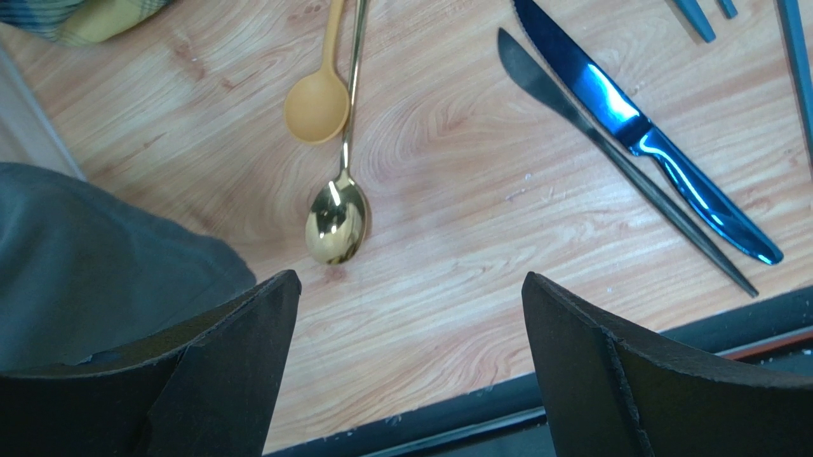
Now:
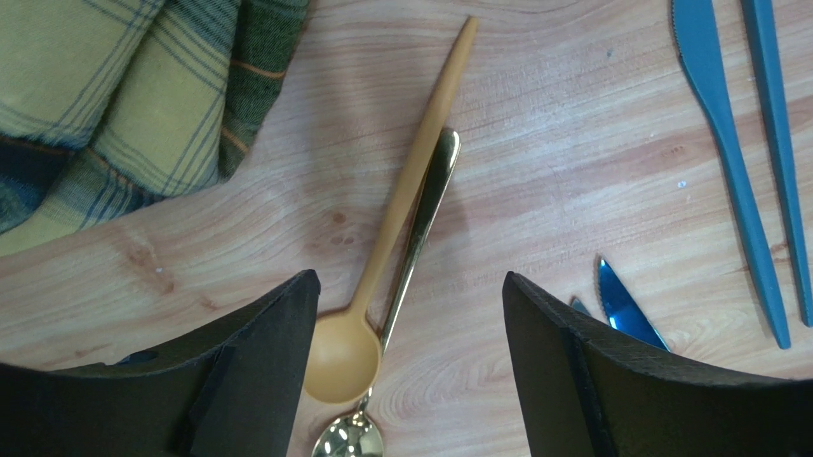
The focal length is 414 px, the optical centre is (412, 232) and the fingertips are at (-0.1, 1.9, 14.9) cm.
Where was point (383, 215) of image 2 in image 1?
out of view
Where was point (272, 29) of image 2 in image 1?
out of view
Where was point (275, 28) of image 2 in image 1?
out of view
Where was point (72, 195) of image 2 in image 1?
out of view
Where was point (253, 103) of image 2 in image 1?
out of view
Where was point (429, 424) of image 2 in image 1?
[404, 185]
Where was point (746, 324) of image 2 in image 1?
[671, 31]
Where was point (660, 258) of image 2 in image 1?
out of view
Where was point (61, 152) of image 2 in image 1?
out of view
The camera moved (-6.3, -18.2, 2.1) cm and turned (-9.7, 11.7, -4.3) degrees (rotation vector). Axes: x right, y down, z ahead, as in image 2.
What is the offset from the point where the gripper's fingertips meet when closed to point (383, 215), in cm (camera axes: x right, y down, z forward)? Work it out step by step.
Match in image 1: out of view, so can't triangulate
Depth by eye: about 17.8 cm
Right of the camera = (x - centre x) * depth / focal length = (383 - 412) * 17.8 / 414 = -1.2 cm
Down from the camera = (y - centre y) * depth / focal length = (215 - 232) * 17.8 / 414 = -0.7 cm
Offset = (right, down, depth) - fingertips = (-1.2, -0.7, 17.8) - (-0.1, 1.9, 14.9) = (-1.1, -2.6, 2.9) cm
Between the fingers? no
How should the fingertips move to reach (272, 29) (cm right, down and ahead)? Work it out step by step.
Match in image 1: out of view, so can't triangulate
Depth by eye: about 13.8 cm
Right of the camera = (x - centre x) * depth / focal length = (272 - 412) * 13.8 / 414 = -4.7 cm
Down from the camera = (y - centre y) * depth / focal length = (29 - 232) * 13.8 / 414 = -6.8 cm
Offset = (right, down, depth) - fingertips = (-4.7, -6.8, 13.8) - (-0.1, 1.9, 14.9) = (-4.6, -8.7, -1.1) cm
Between the fingers? no
